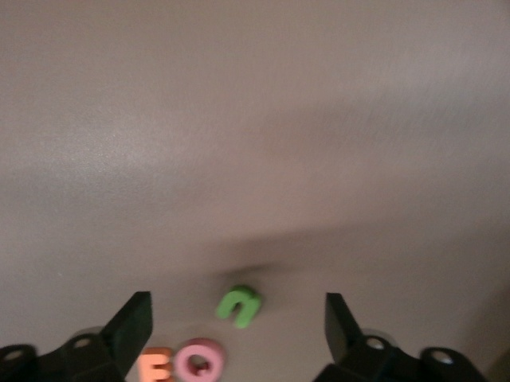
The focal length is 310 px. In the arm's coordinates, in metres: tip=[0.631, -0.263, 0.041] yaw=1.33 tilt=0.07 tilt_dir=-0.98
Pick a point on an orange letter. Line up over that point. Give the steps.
Orange letter: pixel (155, 367)
Spot straight below the gripper: (245, 275)
Offset right in the image ~ -0.067 m
Offset up in the image ~ -0.068 m
Image right, in the arm's axes = (cos(yaw), sin(yaw)) = (cos(1.33), sin(1.33)) = (0.238, 0.971)
Image up, in the arm's axes = (-sin(yaw), cos(yaw)) = (-0.971, 0.238)
Move = offset right * image right + offset up * image up = -0.067 * (0.238, 0.971) + (-0.068) * (-0.971, 0.238) = (0.050, -0.081) m
Target = tip + move = (0.631, -0.263) + (0.050, -0.081) = (0.681, -0.344) m
Length of the move = sqrt(0.050**2 + (-0.081)**2) = 0.095 m
Lined up already (within 0.02 m)? 0.095 >= 0.02, so no
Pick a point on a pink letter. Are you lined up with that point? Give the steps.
Pink letter: pixel (201, 360)
Spot straight below the gripper: (245, 275)
Offset right in the image ~ -0.034 m
Offset up in the image ~ -0.065 m
Image right, in the arm's axes = (cos(yaw), sin(yaw)) = (cos(1.33), sin(1.33)) = (0.238, 0.971)
Image up, in the arm's axes = (-sin(yaw), cos(yaw)) = (-0.971, 0.238)
Move = offset right * image right + offset up * image up = -0.034 * (0.238, 0.971) + (-0.065) * (-0.971, 0.238) = (0.055, -0.048) m
Target = tip + move = (0.631, -0.263) + (0.055, -0.048) = (0.686, -0.311) m
Length of the move = sqrt(0.055**2 + (-0.048)**2) = 0.073 m
Lined up (within 0.02 m)? 0.073 >= 0.02, so no
